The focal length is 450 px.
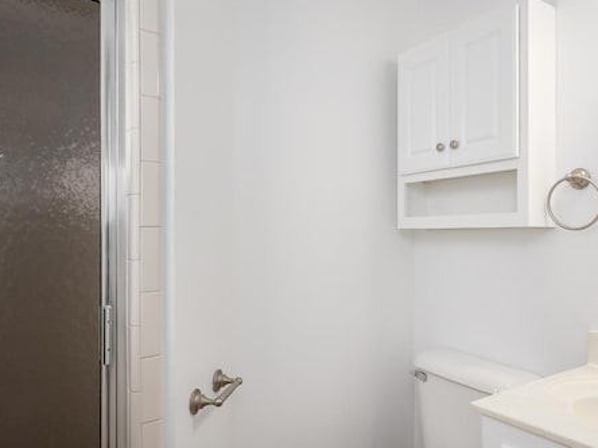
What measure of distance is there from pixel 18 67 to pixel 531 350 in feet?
5.65

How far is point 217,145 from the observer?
132cm

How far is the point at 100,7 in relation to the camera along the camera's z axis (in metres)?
1.36

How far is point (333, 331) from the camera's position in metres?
1.75

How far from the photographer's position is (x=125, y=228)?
4.31 feet

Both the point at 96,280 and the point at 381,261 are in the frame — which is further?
the point at 381,261

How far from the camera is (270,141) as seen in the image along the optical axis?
1.64 meters

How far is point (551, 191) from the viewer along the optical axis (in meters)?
1.36

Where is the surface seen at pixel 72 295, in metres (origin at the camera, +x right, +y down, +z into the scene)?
(-0.61, 0.20, 1.30)

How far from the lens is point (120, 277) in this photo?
1329 mm

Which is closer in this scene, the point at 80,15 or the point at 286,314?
the point at 80,15

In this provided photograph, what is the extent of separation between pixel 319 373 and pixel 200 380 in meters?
0.62

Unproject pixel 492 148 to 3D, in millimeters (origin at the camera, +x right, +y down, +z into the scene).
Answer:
(623, -243, 1411)

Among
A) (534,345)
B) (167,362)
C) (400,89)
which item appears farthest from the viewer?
(400,89)

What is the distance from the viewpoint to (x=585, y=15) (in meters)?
1.33

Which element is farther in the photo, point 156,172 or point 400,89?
point 400,89

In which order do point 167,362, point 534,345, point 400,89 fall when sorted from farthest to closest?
point 400,89 → point 534,345 → point 167,362

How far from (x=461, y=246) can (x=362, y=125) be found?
629 mm

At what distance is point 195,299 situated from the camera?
4.02ft

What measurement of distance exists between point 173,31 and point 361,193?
926mm

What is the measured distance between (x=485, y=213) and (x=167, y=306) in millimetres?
1126

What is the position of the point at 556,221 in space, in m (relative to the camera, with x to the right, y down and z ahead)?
(0.81, -0.01, 1.34)

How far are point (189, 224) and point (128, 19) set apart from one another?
60cm
